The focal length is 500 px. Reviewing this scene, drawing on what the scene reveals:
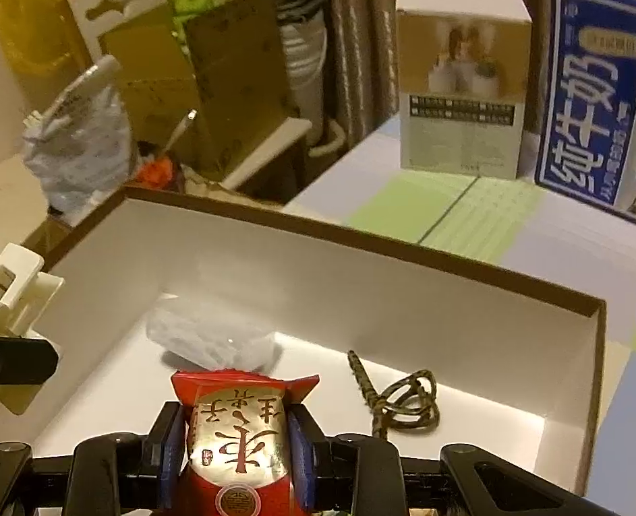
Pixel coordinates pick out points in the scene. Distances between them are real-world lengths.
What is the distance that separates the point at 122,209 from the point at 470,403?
29.6 cm

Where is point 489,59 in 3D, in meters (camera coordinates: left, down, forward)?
(-0.170, -0.191, 0.444)

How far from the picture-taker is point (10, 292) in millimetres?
179

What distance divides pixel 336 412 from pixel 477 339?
0.356ft

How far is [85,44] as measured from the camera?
1.149 meters

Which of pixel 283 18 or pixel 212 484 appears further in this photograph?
pixel 283 18

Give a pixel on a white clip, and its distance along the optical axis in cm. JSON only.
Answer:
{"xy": [3, 293], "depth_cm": 18.8}

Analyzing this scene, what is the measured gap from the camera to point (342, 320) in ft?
1.152

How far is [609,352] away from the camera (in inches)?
13.86

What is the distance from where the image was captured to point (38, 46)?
1.175 meters

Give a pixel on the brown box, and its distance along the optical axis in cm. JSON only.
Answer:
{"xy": [597, 368], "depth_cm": 21.9}

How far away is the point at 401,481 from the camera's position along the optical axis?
79 millimetres

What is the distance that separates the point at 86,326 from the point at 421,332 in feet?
0.809

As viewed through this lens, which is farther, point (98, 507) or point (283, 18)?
point (283, 18)

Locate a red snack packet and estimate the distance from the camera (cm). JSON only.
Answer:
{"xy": [237, 468], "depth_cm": 11.4}

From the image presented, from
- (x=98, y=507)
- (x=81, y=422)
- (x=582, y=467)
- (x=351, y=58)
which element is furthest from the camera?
(x=351, y=58)

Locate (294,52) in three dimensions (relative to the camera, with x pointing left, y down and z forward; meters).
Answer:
(0.053, -0.600, 1.389)

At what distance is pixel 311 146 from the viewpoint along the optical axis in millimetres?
1563

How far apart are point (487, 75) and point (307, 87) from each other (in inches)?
44.72

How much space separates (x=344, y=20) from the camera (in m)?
1.470
